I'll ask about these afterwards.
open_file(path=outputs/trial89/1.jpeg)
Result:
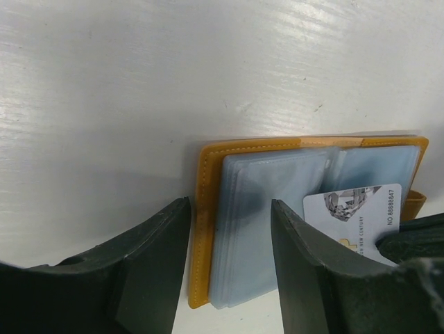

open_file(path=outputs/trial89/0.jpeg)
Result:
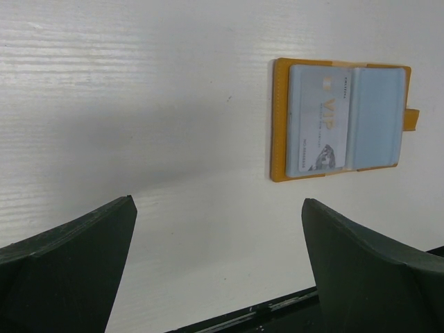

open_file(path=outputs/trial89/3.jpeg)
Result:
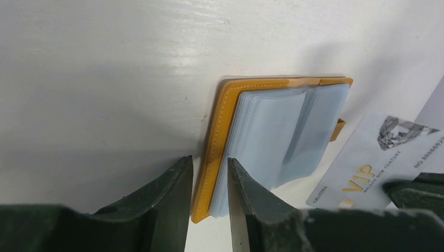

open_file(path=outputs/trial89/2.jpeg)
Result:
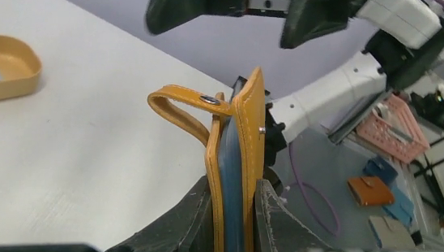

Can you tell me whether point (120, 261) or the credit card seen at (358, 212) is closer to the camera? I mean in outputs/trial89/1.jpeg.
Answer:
The closer one is point (120, 261).
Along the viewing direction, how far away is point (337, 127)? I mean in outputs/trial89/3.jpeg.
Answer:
It's roughly 0.268 meters from the lens.
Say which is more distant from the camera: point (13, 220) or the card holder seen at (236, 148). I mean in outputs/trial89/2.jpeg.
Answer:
That would be point (13, 220).
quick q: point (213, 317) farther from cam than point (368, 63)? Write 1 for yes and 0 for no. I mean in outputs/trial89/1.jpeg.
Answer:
1
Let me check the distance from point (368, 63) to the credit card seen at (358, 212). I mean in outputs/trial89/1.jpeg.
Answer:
approx 0.084 meters
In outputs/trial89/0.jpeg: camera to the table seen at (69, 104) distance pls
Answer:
Looks like 0.192 meters.
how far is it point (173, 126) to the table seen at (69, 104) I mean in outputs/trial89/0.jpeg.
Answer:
Around 0.068 meters, point to point.
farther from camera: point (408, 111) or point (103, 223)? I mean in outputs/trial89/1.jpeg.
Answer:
Point (408, 111) lies farther out.
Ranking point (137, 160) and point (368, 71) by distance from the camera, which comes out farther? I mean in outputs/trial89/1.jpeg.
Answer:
Point (368, 71).
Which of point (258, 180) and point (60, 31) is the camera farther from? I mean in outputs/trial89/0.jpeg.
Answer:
That would be point (258, 180).
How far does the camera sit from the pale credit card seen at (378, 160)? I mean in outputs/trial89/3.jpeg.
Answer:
Maybe 0.162 meters.
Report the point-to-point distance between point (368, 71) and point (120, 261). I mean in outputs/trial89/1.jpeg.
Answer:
Around 0.154 meters.
